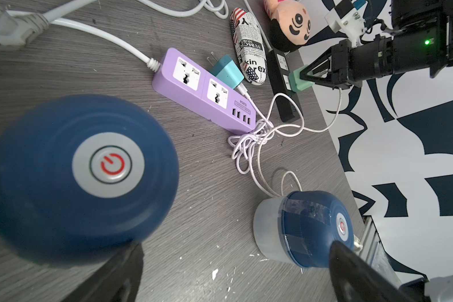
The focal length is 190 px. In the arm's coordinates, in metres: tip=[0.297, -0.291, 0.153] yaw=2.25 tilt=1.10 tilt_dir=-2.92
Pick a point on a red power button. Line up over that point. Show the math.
Red power button: pixel (114, 155)
Going straight down, the gripper lands at: (141, 249)
Offset right in the image: about -0.058 m
Offset up in the image: about 0.040 m
Image right, in the arm's axes = (cos(yaw), sin(yaw)) = (cos(2.25), sin(2.25)) = (-0.628, 0.778)
Image up, in the arm's axes = (-sin(yaw), cos(yaw)) = (-0.778, -0.628)
Move = offset right * image right + offset up * image up = -0.058 * (-0.628, 0.778) + 0.040 * (-0.778, -0.628) = (0.005, -0.070) m
Target = tip + move = (0.297, -0.291) + (0.005, -0.070) = (0.302, -0.361) m
Length of the move = sqrt(0.005^2 + (-0.070)^2) = 0.070 m
Lined up before moving (within 0.02 m)? 0.070 >= 0.02, so no
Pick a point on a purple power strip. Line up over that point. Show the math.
Purple power strip: pixel (183, 81)
Going straight down, the gripper lands at: (141, 249)
Offset right in the image: about 0.005 m
Offset up in the image: about 0.177 m
Image right, in the arm's axes = (cos(yaw), sin(yaw)) = (cos(2.25), sin(2.25)) = (-0.628, 0.778)
Image up, in the arm's axes = (-sin(yaw), cos(yaw)) = (-0.778, -0.628)
Move = offset right * image right + offset up * image up = 0.005 * (-0.628, 0.778) + 0.177 * (-0.778, -0.628) = (-0.141, -0.107) m
Target = tip + move = (0.297, -0.291) + (-0.141, -0.107) = (0.156, -0.398) m
Length of the move = sqrt((-0.141)^2 + (-0.107)^2) = 0.177 m
Lined up before moving (within 0.02 m)? 0.177 >= 0.02, so no
